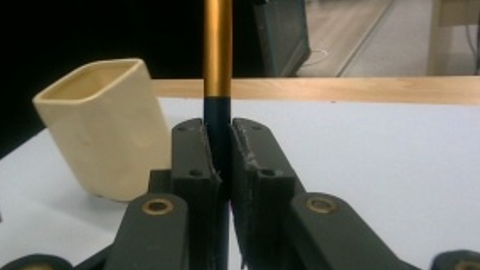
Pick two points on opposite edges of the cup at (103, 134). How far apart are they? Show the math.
Real span ≈ 10.2 cm
Endpoints: (64, 157), (158, 103)
Span in the image = sqrt((158 - 64)^2 + (157 - 103)^2) = 108 px
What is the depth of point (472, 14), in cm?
123.0
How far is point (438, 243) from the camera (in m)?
0.22
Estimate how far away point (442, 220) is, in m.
0.23
